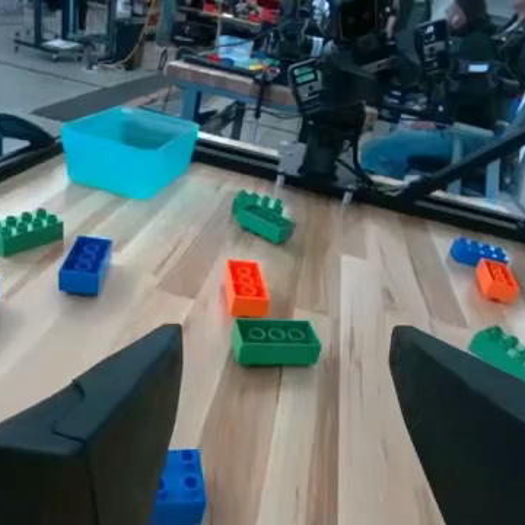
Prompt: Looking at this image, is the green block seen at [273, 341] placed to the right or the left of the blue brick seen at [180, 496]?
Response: right

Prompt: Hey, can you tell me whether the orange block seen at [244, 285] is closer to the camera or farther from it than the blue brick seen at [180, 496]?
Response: farther

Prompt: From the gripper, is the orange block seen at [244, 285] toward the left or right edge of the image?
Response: left

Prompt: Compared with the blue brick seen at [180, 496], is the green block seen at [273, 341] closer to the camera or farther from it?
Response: farther

